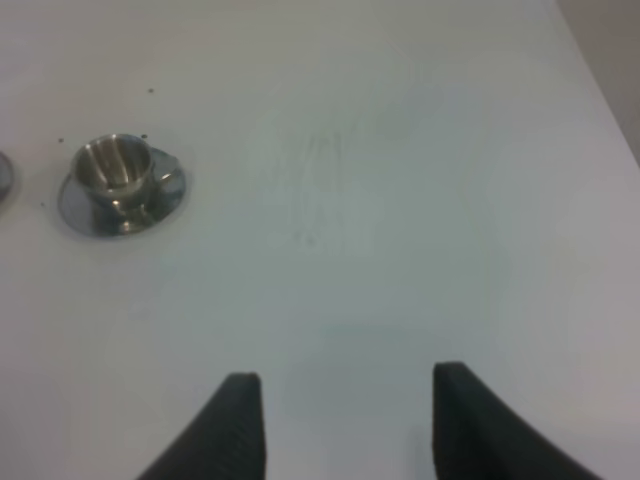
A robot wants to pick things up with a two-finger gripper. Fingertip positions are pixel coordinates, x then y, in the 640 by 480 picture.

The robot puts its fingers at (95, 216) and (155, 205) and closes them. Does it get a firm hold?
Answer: No

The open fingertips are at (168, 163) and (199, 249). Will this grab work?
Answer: No

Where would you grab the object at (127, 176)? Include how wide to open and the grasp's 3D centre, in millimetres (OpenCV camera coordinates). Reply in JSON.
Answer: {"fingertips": [[60, 210], [158, 146]], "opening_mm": 89, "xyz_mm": [-159, -48, 463]}

